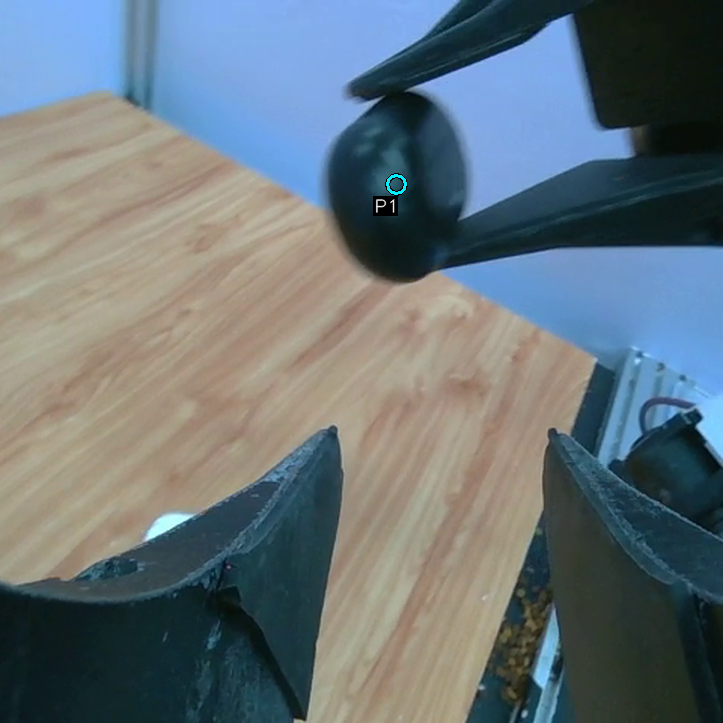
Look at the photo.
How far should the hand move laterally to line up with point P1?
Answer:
That's 10 mm to the left.
